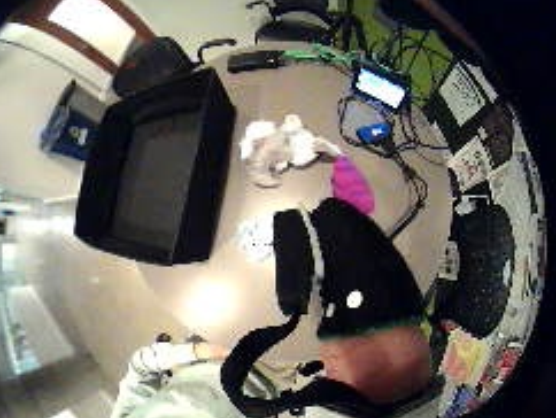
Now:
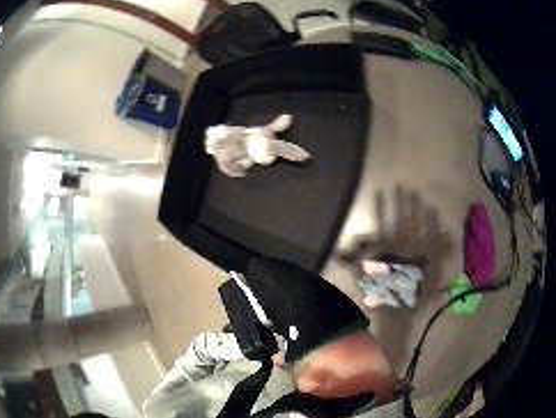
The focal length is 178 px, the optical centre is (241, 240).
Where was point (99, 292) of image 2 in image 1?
[41, 346]
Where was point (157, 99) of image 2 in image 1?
[79, 132]
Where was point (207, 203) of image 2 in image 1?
[119, 218]
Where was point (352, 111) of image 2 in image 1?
[220, 122]
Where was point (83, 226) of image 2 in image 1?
[13, 277]
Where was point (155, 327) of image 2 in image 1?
[103, 371]
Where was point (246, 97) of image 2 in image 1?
[146, 124]
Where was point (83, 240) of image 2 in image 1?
[15, 292]
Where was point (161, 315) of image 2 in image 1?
[109, 360]
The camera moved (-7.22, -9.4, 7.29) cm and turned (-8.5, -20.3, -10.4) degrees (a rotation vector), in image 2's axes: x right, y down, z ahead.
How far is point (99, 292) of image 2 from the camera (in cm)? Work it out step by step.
Match in image 1: (41, 346)
Lens distortion: too large to triangulate
Depth ~ 255.4 cm
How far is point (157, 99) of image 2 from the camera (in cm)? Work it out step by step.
Match in image 1: (79, 132)
Lens distortion: too large to triangulate
Depth ~ 150.0 cm
